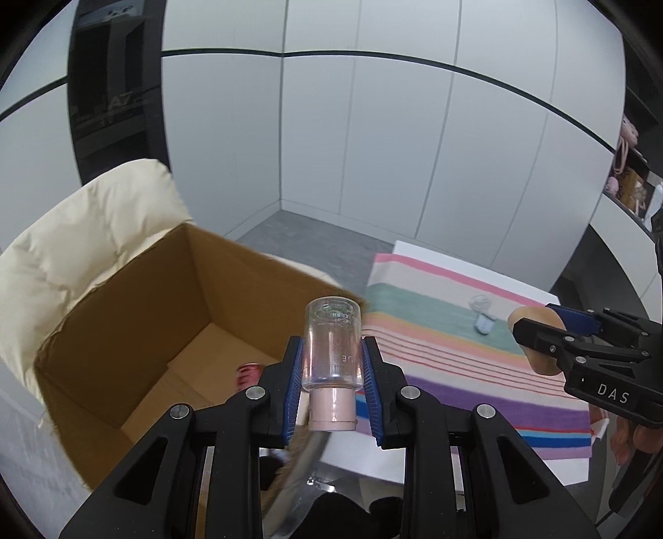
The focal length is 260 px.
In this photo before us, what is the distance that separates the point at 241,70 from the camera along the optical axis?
32.69 inches

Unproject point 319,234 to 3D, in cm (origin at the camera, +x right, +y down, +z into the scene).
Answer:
(-6.1, -26.8, 147.1)

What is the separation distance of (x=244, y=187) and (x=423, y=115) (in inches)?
38.92

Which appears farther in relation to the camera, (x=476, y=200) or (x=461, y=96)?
(x=476, y=200)

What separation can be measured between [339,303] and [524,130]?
4.129 ft

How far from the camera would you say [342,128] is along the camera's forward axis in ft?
3.797

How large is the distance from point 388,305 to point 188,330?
0.373 metres

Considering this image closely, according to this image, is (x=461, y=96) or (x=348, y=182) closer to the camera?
(x=461, y=96)

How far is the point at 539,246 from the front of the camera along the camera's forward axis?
997 millimetres

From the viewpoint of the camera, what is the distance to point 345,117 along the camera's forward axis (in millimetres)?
1107

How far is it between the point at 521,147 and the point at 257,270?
4.027ft

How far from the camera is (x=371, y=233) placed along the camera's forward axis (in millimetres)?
1477

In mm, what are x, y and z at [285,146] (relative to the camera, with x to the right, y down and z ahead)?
(-264, -804, 1364)

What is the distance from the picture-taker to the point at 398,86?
0.897 metres

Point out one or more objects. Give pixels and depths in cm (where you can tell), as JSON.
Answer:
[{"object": "pink can", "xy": [248, 373], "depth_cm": 33.4}, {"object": "cream padded chair", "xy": [82, 232]}, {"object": "open cardboard box", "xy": [124, 332], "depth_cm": 25.5}, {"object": "clear plastic bottle", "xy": [331, 344]}]

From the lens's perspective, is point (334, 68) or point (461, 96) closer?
point (461, 96)

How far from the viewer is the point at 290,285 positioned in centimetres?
28.8

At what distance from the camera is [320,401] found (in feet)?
0.337
